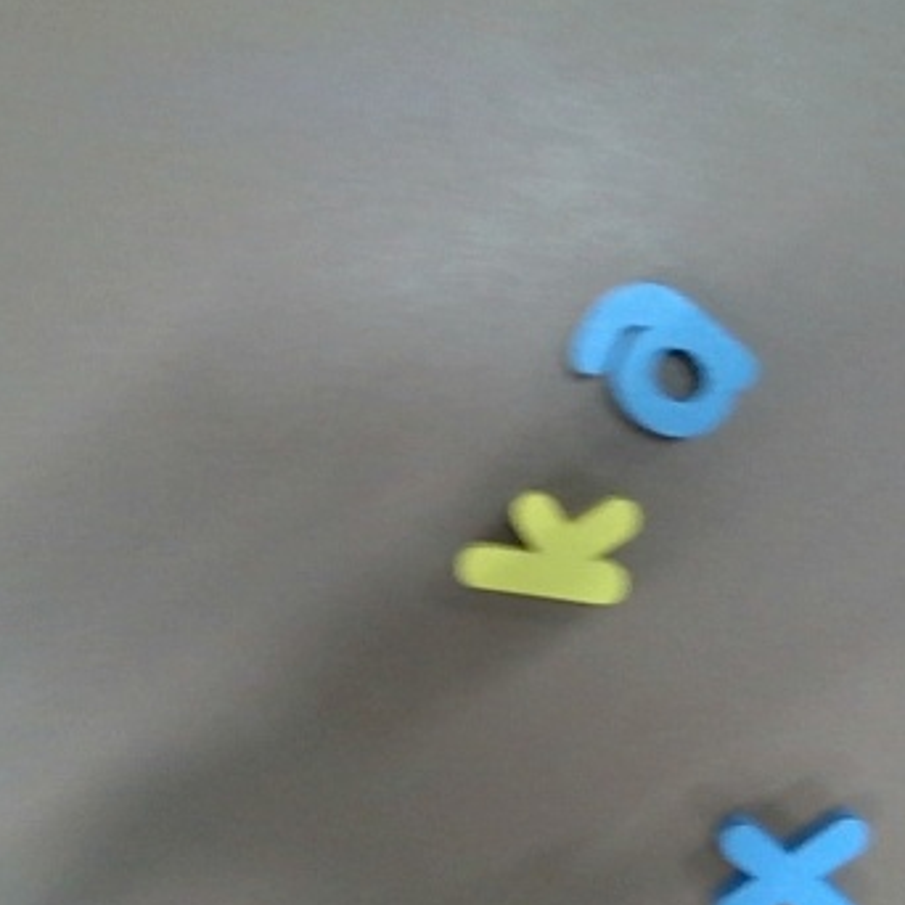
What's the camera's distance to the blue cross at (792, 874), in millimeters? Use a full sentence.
Relative to the camera, the blue cross at (792, 874) sits at a depth of 222 millimeters.

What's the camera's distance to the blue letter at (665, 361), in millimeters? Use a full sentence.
Relative to the camera, the blue letter at (665, 361) sits at a depth of 205 millimeters.

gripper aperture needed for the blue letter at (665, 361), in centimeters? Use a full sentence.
The span of the blue letter at (665, 361) from edge to edge is 3.4 centimeters.

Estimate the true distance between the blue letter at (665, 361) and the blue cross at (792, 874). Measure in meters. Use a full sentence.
The blue letter at (665, 361) and the blue cross at (792, 874) are 0.113 meters apart.

